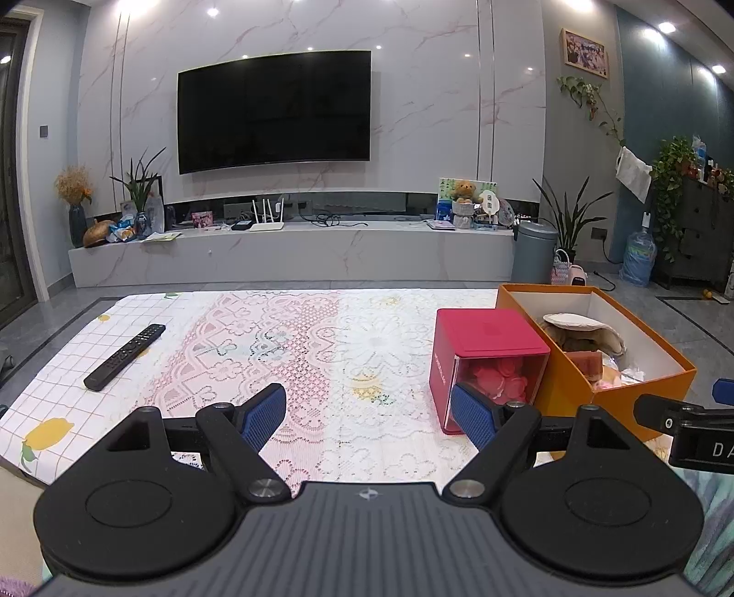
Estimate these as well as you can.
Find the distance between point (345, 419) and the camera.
That's 16.2 inches.
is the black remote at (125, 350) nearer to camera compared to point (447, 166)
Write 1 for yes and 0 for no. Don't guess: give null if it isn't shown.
1
